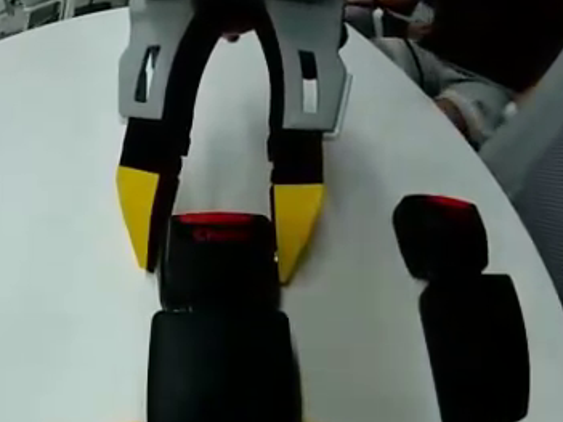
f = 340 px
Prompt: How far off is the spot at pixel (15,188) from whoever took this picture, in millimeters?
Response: 179 millimetres

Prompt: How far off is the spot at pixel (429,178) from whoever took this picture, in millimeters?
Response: 236 millimetres

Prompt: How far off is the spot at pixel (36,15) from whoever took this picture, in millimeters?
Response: 1355 millimetres

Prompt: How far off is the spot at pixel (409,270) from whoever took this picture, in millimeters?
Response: 175 millimetres

